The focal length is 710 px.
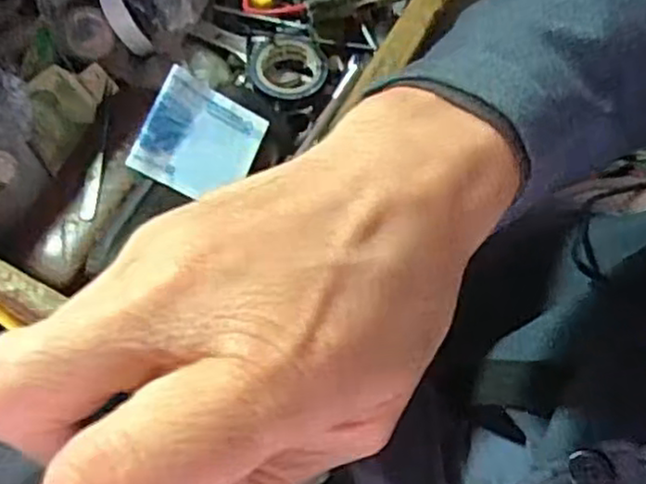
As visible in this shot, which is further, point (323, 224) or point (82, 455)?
point (323, 224)

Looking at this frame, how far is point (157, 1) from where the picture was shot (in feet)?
1.632

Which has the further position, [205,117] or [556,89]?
[205,117]

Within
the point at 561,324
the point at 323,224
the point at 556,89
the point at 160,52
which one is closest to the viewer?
the point at 323,224

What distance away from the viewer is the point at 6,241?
446 mm

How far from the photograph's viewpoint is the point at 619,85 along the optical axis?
26.5 centimetres

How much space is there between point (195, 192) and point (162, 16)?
0.509ft

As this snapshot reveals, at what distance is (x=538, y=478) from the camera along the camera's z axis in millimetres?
332

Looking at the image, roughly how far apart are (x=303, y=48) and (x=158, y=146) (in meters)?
0.142

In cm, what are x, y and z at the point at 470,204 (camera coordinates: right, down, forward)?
(4.5, -1.1, 21.3)

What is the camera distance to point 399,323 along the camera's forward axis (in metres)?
0.176

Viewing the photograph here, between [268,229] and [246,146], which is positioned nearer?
[268,229]

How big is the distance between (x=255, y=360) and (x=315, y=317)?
0.056 ft

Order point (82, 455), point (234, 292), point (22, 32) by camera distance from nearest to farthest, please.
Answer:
point (82, 455) < point (234, 292) < point (22, 32)

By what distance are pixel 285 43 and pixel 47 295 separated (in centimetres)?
24.5

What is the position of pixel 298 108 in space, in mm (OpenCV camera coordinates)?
(-17, -94, 500)

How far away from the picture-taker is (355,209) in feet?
0.619

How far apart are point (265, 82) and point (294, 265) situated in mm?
346

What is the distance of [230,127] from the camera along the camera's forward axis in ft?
1.470

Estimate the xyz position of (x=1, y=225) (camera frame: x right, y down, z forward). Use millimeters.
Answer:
(-198, -10, 444)

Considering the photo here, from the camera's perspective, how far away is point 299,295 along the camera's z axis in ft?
0.518

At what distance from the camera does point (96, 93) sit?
19.75 inches

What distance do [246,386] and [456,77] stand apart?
0.143 m
